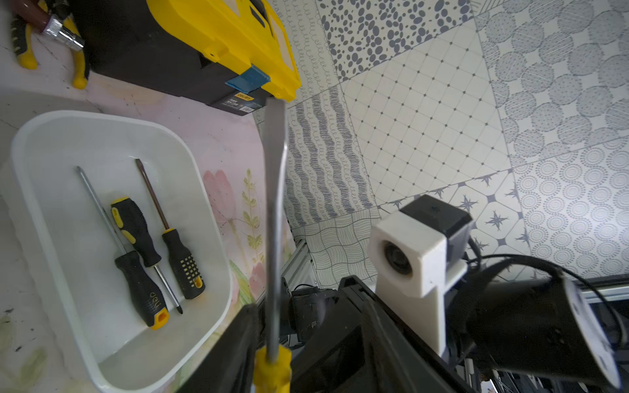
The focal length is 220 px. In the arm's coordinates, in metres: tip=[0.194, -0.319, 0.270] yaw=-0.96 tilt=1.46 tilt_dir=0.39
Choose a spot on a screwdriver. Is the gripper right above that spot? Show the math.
Screwdriver: at (184, 268)
Where the gripper would land: (24, 379)
Gap right in the picture ≈ 0.070 m
Gap up in the picture ≈ 0.121 m
Picture right, in the arm's axes = (cos(yaw), sin(yaw)) = (cos(-0.96), sin(-0.96)) = (0.574, -0.819)
Picture up, in the arm's axes = (-sin(yaw), cos(yaw)) = (0.819, 0.574)
Move = gap right × picture right + gap up × picture up = 0.070 × (0.574, -0.819) + 0.121 × (0.819, 0.574) = (0.139, 0.012) m
Target = tip + move = (0.194, -0.319) + (0.139, 0.012) = (0.333, -0.307) m
Length of the move = √(0.139² + 0.012²) = 0.140 m
Lined up (within 0.02 m)? 0.140 ≥ 0.02, so no
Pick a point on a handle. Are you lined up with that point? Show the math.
Handle: at (129, 220)
Where the gripper would land: (24, 379)
Gap right in the picture ≈ -0.016 m, ignoring height (the point only appears right of the landing spot because of the viewpoint)
Gap up in the picture ≈ 0.130 m
Picture right, in the arm's axes = (cos(yaw), sin(yaw)) = (cos(-0.96), sin(-0.96)) = (0.574, -0.819)
Picture up, in the arm's axes = (-sin(yaw), cos(yaw)) = (0.819, 0.574)
Move = gap right × picture right + gap up × picture up = -0.016 × (0.574, -0.819) + 0.130 × (0.819, 0.574) = (0.097, 0.088) m
Target = tip + move = (0.194, -0.319) + (0.097, 0.088) = (0.291, -0.231) m
Length of the move = √(0.097² + 0.088²) = 0.131 m
Lined up (within 0.02 m)? 0.131 ≥ 0.02, so no
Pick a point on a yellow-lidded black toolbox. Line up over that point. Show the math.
Yellow-lidded black toolbox: at (208, 51)
Where the gripper would land: (24, 379)
Gap right in the picture ≈ -0.096 m, ignoring height (the point only appears right of the landing spot because of the viewpoint)
Gap up in the picture ≈ 0.286 m
Picture right, in the arm's axes = (cos(yaw), sin(yaw)) = (cos(-0.96), sin(-0.96)) = (0.574, -0.819)
Picture up, in the arm's axes = (-sin(yaw), cos(yaw)) = (0.819, 0.574)
Move = gap right × picture right + gap up × picture up = -0.096 × (0.574, -0.819) + 0.286 × (0.819, 0.574) = (0.179, 0.243) m
Target = tip + move = (0.194, -0.319) + (0.179, 0.243) = (0.373, -0.076) m
Length of the move = √(0.179² + 0.243²) = 0.302 m
Already lined up (within 0.02 m)? 0.302 ≥ 0.02, so no
